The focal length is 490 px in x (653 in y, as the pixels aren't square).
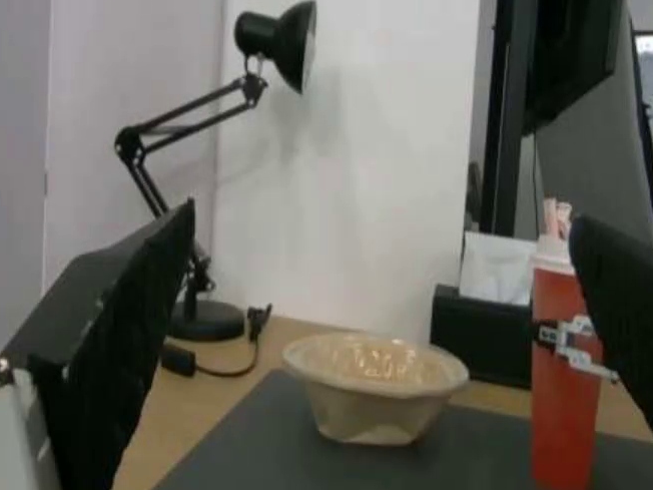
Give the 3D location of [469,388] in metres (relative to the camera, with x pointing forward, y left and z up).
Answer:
(0.742, -0.217, -0.164)

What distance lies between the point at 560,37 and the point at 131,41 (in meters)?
0.886

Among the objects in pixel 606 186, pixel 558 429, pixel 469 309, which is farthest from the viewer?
pixel 606 186

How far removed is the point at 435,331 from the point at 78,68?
871 mm

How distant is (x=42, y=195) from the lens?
3.634ft

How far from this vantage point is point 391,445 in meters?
0.545

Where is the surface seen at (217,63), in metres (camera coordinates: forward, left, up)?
(1.008, 0.224, 0.280)

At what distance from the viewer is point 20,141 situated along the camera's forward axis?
103.6 cm

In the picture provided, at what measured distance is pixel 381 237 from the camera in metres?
0.968

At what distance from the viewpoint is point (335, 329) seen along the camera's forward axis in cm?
97.0

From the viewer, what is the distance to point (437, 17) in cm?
92.5

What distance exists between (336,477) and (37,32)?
3.281 feet

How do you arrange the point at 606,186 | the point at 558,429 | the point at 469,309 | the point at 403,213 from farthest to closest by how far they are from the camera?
1. the point at 606,186
2. the point at 403,213
3. the point at 469,309
4. the point at 558,429

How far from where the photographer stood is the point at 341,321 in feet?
3.255

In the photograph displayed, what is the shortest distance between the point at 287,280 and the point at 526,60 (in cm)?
59.7

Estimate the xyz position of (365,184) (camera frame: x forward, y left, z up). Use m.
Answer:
(0.973, -0.077, 0.090)

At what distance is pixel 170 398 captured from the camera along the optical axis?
0.606 meters

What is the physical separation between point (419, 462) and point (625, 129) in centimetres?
157.2

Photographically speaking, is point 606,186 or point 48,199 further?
point 606,186

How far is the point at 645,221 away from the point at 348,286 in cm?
131.9

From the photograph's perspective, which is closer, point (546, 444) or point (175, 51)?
point (546, 444)

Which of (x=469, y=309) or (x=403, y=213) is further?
(x=403, y=213)

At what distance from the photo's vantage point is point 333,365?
23.81 inches
